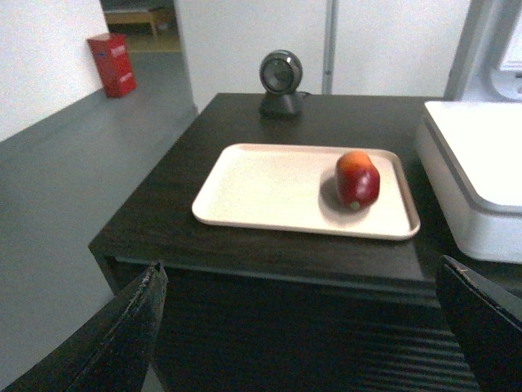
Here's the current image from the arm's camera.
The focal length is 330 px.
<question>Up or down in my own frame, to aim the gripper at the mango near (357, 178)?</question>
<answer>down</answer>
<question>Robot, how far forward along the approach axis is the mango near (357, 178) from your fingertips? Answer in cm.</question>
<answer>30.9</answer>
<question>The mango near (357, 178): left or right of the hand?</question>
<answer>right</answer>
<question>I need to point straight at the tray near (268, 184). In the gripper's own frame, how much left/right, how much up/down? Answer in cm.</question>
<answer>left 0.8, then down 16.8</answer>
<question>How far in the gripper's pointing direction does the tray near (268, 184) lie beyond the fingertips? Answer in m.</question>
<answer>0.387</answer>
